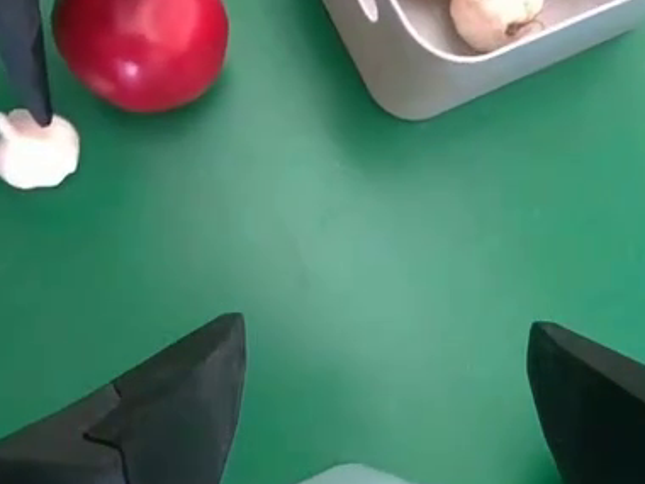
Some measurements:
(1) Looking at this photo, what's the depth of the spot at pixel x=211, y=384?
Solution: 8.4 centimeters
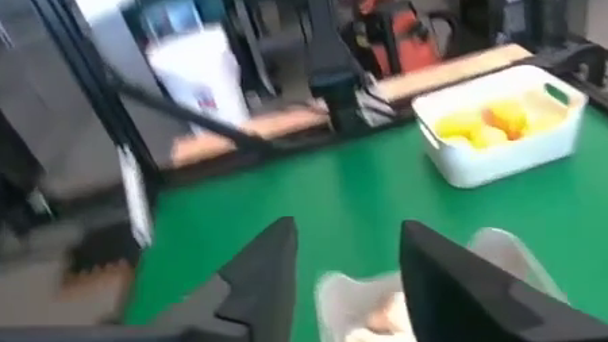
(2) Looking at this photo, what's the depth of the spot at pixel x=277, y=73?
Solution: 294.6 centimeters
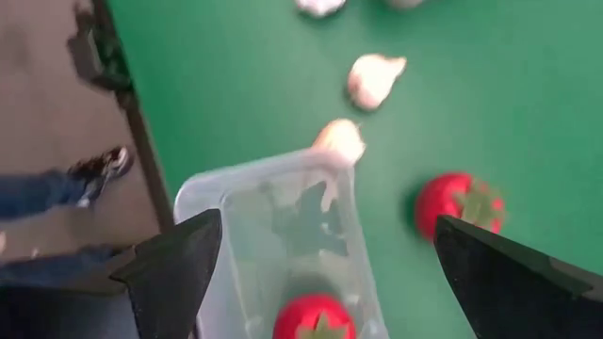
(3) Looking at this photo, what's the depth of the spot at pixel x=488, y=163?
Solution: 30.2 centimeters
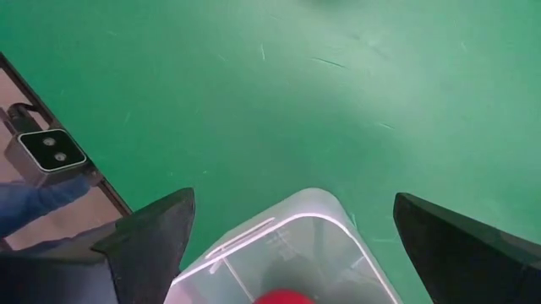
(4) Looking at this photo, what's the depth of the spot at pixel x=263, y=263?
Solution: 25.6 centimeters
